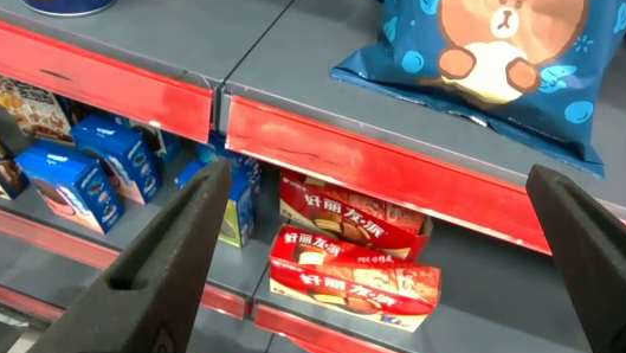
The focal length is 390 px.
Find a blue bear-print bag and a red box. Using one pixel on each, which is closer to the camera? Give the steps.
Blue bear-print bag: at (494, 49), depth ≈ 24.6 cm
Red box: at (354, 217), depth ≈ 60.2 cm
Depths: 24.6 < 60.2
Closer to the camera: blue bear-print bag
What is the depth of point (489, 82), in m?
0.255
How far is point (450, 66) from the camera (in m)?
0.254
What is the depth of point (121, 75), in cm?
28.1
